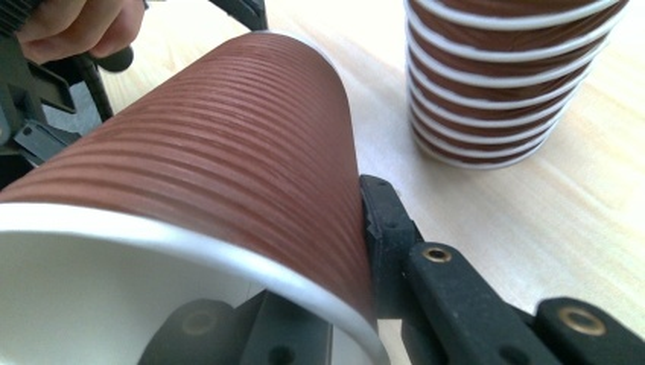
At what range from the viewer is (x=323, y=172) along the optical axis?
0.080m

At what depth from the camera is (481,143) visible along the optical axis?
0.580ft

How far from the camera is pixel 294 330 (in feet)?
0.177

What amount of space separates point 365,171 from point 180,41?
0.254 meters

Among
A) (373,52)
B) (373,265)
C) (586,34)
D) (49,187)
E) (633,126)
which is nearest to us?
(49,187)

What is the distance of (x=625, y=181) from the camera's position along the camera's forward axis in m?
0.177

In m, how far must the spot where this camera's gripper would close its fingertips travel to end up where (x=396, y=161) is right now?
0.112

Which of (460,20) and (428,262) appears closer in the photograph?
(428,262)

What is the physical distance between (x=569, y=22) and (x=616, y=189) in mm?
114

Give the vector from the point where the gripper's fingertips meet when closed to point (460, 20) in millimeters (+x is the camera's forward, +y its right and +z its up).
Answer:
(8, 42, 66)

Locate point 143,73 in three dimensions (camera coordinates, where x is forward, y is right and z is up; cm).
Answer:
(32.9, -17.9, 10.9)

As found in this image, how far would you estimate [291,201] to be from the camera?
0.064 metres

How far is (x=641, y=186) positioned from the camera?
17.5 centimetres

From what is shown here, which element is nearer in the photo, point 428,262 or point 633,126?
point 428,262

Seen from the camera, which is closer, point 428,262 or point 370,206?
point 428,262

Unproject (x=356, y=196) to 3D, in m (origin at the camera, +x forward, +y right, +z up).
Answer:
(0.094, 0.010, -0.004)

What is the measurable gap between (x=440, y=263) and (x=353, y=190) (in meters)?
0.033

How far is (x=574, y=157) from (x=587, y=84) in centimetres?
5.6

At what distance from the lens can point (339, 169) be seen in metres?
0.090

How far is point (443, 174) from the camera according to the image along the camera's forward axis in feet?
0.669

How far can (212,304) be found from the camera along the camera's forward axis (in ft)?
0.199

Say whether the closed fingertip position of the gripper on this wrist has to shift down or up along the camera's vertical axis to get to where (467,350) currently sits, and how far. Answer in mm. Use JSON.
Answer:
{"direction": "down", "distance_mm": 19}

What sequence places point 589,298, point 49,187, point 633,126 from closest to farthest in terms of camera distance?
point 49,187 → point 589,298 → point 633,126

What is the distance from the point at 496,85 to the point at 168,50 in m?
0.319

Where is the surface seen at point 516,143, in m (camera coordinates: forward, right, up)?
(0.177, 0.104, 0.021)

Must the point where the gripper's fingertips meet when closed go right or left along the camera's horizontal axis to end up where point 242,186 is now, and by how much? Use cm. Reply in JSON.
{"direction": "left", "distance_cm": 2.3}

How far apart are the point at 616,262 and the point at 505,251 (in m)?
0.049
